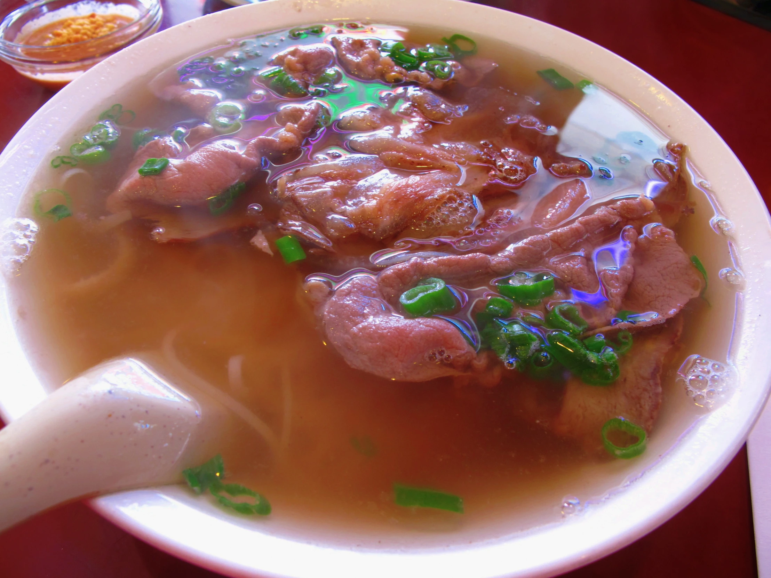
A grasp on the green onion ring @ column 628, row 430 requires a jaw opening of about 0.011 metres.
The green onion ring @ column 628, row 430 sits 0.129 metres from the camera.
